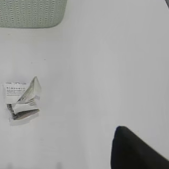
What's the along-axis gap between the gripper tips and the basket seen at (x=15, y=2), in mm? 398 mm more.
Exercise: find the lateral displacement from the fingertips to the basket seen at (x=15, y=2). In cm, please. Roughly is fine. It comes to 6 cm left.
